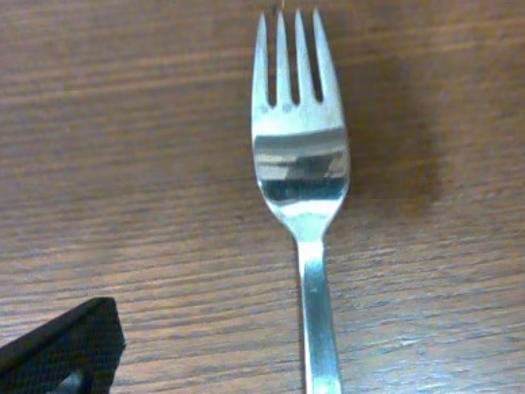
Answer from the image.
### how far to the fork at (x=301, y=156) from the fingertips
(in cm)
Around 4.5cm

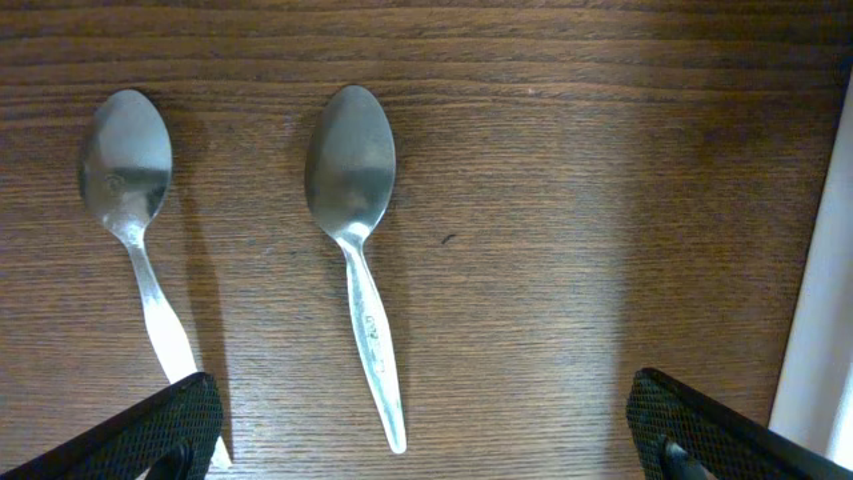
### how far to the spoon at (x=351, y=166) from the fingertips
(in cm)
Around 6.5cm

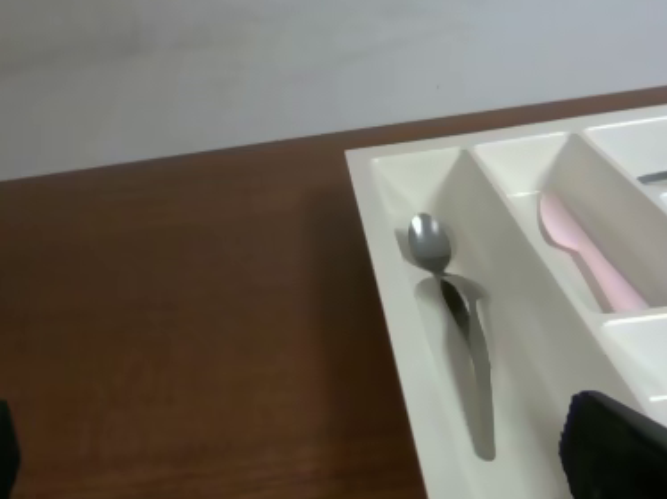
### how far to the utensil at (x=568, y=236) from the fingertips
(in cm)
Around 36.2cm

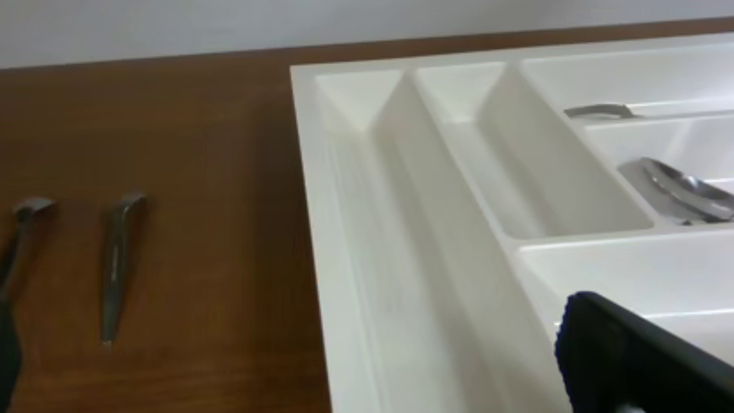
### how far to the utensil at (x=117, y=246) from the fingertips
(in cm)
Around 29.1cm

